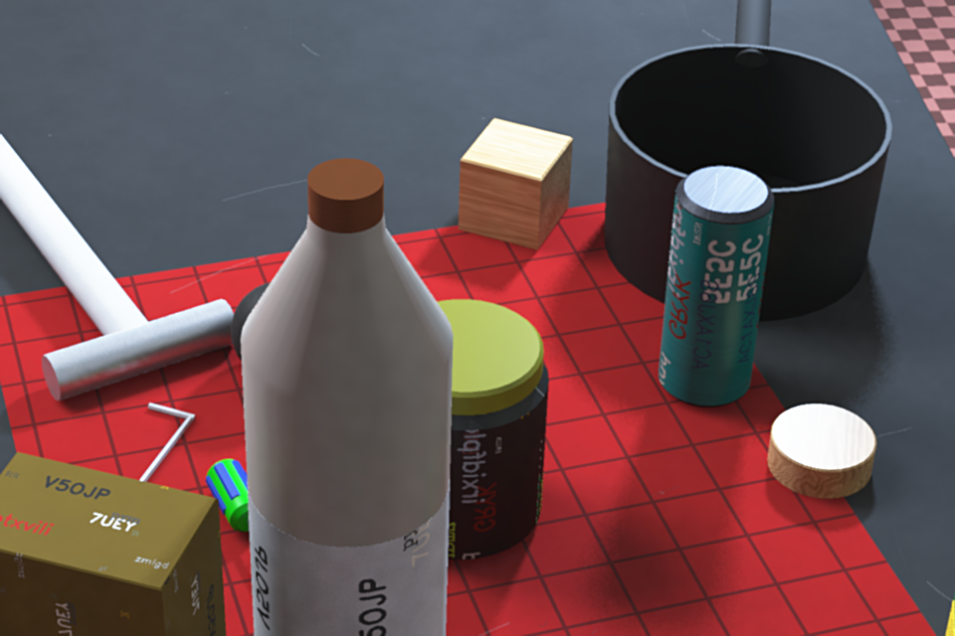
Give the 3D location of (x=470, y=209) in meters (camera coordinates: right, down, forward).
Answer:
(-0.005, -0.068, 1.377)

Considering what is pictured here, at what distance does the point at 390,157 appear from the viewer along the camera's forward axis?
4.780 feet

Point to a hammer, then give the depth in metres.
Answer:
(102, 300), 1.280 metres

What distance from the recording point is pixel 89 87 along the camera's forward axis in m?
1.52

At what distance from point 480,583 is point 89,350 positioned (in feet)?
0.89

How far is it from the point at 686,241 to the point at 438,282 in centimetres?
20.6

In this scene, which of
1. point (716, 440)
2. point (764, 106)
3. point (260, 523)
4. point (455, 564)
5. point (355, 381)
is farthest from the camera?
point (764, 106)

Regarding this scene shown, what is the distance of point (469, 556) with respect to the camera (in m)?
1.14

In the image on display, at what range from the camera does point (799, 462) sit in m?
1.19

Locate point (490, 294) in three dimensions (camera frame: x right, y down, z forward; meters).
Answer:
(0.008, -0.014, 1.336)

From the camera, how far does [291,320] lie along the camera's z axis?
0.88 m

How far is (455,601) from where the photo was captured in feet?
3.69

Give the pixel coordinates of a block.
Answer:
(514, 184)

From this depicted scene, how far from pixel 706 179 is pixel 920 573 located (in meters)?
0.24

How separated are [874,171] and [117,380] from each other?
1.498 feet

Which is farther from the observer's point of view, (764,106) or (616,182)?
(764,106)

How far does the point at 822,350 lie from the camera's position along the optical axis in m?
1.30

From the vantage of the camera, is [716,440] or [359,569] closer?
[359,569]

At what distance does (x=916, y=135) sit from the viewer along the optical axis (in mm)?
1497
